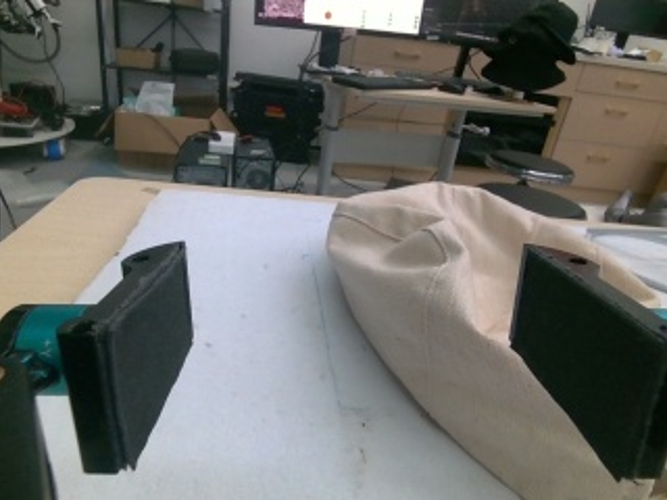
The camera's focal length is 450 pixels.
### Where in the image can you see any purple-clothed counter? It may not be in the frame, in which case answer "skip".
skip

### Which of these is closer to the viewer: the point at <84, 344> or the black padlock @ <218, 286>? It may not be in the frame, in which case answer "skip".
skip

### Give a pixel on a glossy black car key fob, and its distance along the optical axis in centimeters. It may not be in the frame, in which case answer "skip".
skip

